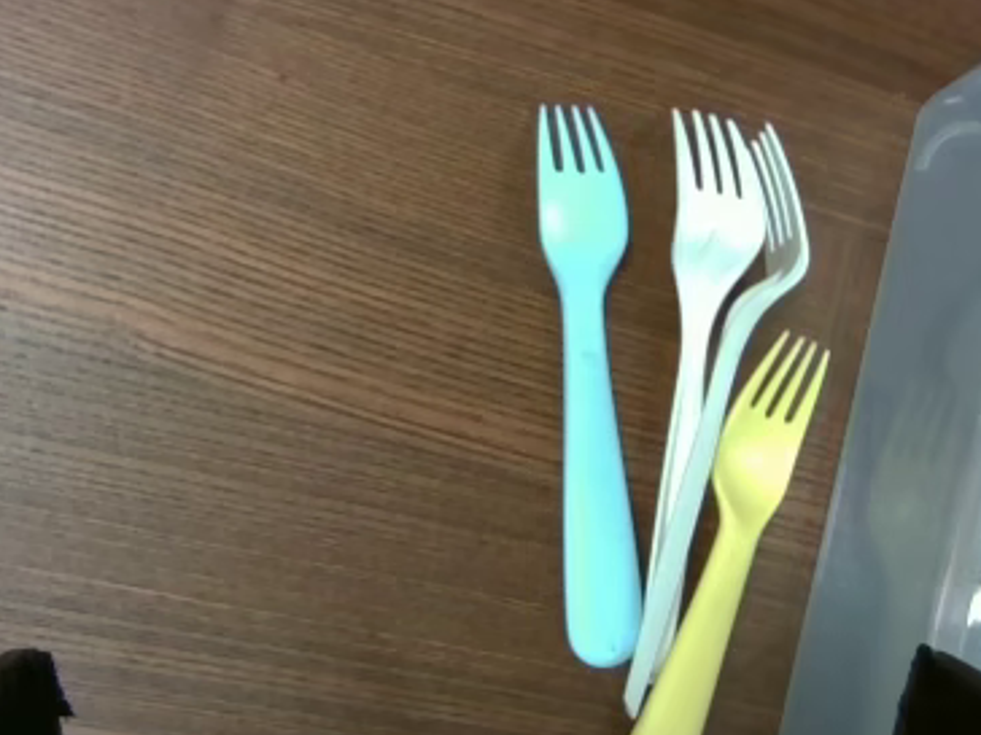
Suppose the white fork seen at (785, 219) is centered in the frame; which way should the camera turn to center the blue fork seen at (580, 195) instead, right or left? Answer in JSON. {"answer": "left"}
If the items were numbered upward starting from the bottom of the picture, which of the white fork seen at (785, 219) or the yellow fork seen at (772, 407) gets the larger number? Answer in JSON. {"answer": "the white fork"}
If the blue fork seen at (580, 195) slid steadily leftward across the picture while the white fork seen at (785, 219) stayed put, would their side-to-side gap shrink at first? Answer in JSON. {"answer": "no"}
Scanning upward from the bottom edge of the image, which of the yellow fork seen at (772, 407) or the white fork seen at (785, 219) do you hit last? Answer in JSON. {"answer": "the white fork"}
